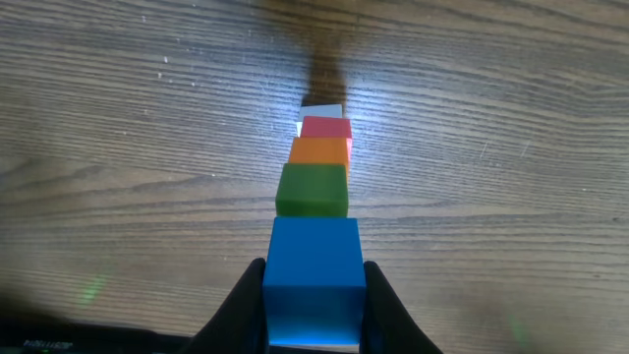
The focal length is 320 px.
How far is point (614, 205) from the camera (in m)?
0.230
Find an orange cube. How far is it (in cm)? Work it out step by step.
Position in the image: (315, 150)
Edges: (293, 144), (348, 158)
Span in the image = √((348 - 293)² + (158 - 144)²) = 57 px
Physical span ≈ 2.5 cm
Depth = focal length × physical span / span in the image = 320 × 2.5 / 57 = 14.0 cm
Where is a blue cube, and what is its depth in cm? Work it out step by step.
Position in the image: (313, 284)
Edges: (263, 281), (365, 281)
Span in the image = 365 - 263 = 102 px
Physical span ≈ 2.4 cm
Depth = focal length × physical span / span in the image = 320 × 2.4 / 102 = 7.5 cm
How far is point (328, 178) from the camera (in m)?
0.122
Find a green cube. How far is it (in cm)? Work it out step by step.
Position in the image: (313, 183)
Edges: (278, 189), (347, 191)
Span in the image = √((347 - 278)² + (191 - 189)²) = 69 px
Physical span ≈ 2.5 cm
Depth = focal length × physical span / span in the image = 320 × 2.5 / 69 = 11.6 cm
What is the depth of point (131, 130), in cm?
21.8
